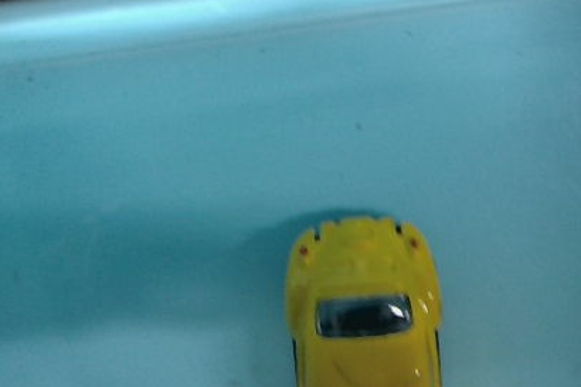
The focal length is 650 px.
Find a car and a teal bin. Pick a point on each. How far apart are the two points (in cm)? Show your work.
Car: at (362, 287), depth: about 17.9 cm
Teal bin: at (106, 160), depth: about 21.1 cm
Difference in the image plane: about 8.7 cm
Depth difference = 21.1 - 17.9 = 3.2 cm
Straight-line distance = sqrt(difference in the image plane^2 + depth difference^2) = sqrt(8.7^2 + 3.2^2) = 9.3 cm
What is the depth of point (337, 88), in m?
0.209
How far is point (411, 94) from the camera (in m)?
0.209
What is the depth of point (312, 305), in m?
0.180
